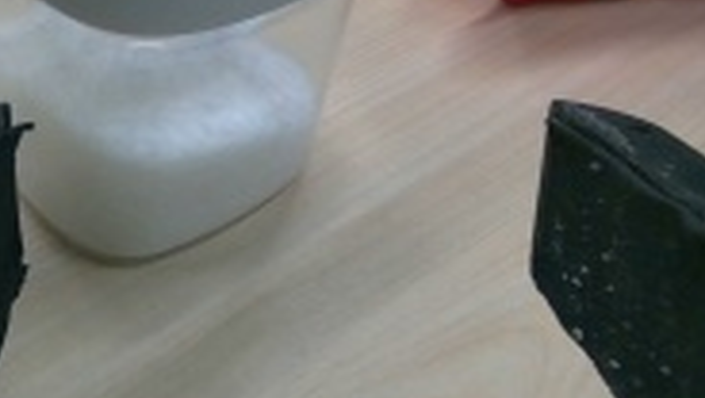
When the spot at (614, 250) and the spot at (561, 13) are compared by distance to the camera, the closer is the spot at (614, 250).
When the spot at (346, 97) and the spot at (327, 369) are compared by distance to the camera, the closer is the spot at (327, 369).
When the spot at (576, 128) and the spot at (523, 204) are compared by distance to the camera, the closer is the spot at (576, 128).
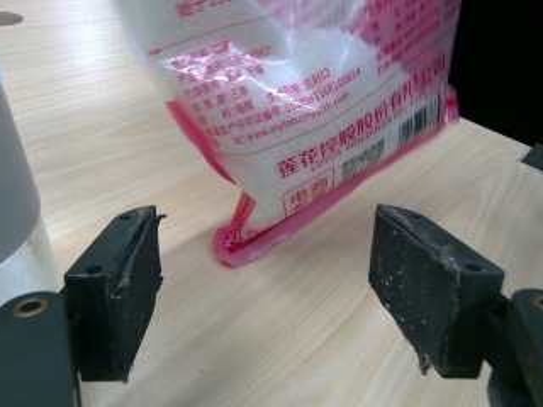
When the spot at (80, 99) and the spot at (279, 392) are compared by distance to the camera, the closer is the spot at (279, 392).
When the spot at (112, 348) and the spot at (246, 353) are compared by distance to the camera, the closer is the spot at (112, 348).
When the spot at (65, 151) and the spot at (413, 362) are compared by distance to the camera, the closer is the spot at (413, 362).
